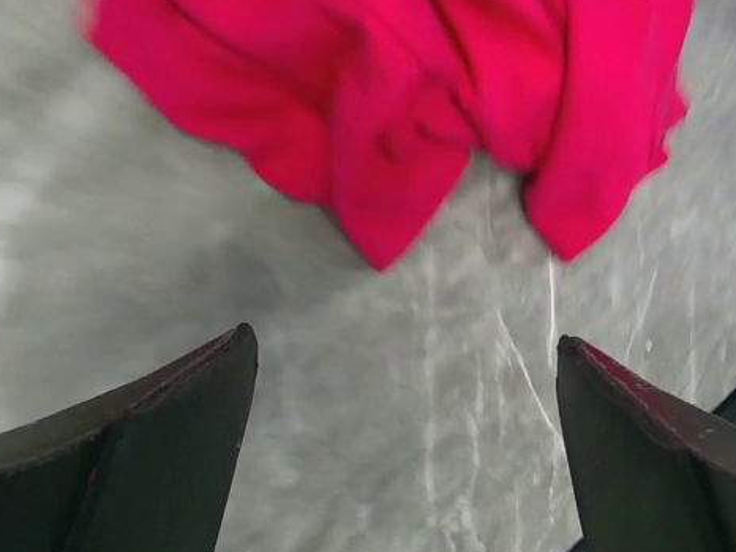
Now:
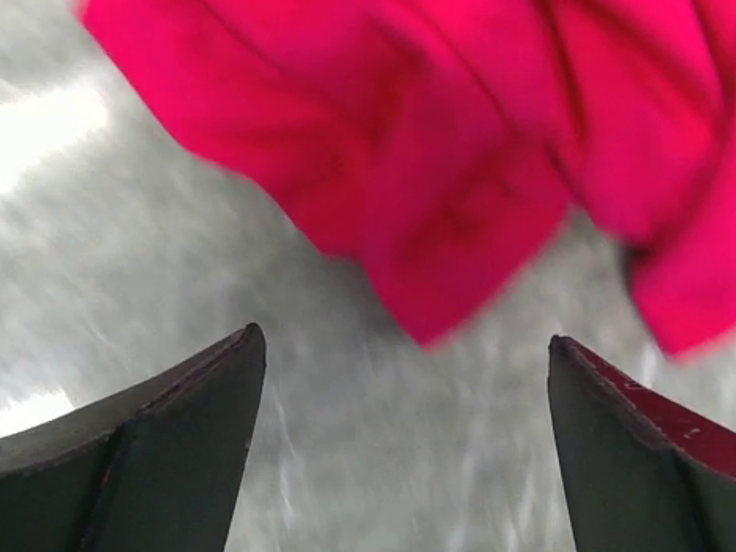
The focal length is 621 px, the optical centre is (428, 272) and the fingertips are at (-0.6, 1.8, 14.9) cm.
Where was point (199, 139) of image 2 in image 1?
[192, 121]
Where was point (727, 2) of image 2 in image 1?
out of view
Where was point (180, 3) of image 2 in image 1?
[167, 16]
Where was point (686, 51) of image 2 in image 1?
[531, 13]
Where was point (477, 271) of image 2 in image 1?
[413, 201]
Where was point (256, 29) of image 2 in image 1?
[232, 28]
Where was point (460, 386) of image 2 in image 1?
[411, 303]
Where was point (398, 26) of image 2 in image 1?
[342, 10]
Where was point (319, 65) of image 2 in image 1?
[283, 50]
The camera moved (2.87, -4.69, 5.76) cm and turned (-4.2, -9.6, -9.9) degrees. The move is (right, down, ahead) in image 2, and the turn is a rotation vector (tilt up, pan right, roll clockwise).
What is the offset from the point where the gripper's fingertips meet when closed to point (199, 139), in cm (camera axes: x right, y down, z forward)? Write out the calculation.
In image 1: (192, 121)
Lens distortion: small
Without the rotation = (192, 121) rotated by (4.2, 9.6, 9.9) degrees = (333, 51)
Parallax in x = 333 - 199 = 134 px
Pixels from centre = 333 - 428 = -95 px
Depth = (focal length * move right - pixels from centre * move ahead) / parallax = (621 * 2.87 - (-95) * 5.76) / 134 = (1782.27 - (-547.2)) / 134 = 2329.47 / 134 = 17.4 cm
Right of the camera = (x - centre x) * depth / focal length = (199 - 428) * 17.4 / 621 = -6.4 cm
Down from the camera = (y - centre y) * depth / focal length = (139 - 272) * 17.4 / 621 = -3.7 cm
Offset = (right, down, depth) - fingertips = (-6.4, -3.7, 17.4) - (-0.6, 1.8, 14.9) = (-5.8, -5.5, 2.5) cm
Would the fingertips close on that exact spot? no
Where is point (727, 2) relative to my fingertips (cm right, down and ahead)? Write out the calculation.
In image 1: out of view, so can't triangulate
Depth: about 15.9 cm
Right of the camera = (x - centre x) * depth / focal length = (727 - 428) * 15.9 / 621 = 7.7 cm
Down from the camera = (y - centre y) * depth / focal length = (2 - 272) * 15.9 / 621 = -6.9 cm
Offset = (right, down, depth) - fingertips = (7.7, -6.9, 15.9) - (-0.6, 1.8, 14.9) = (8.3, -8.7, 1.0) cm
Would the fingertips close on that exact spot? no
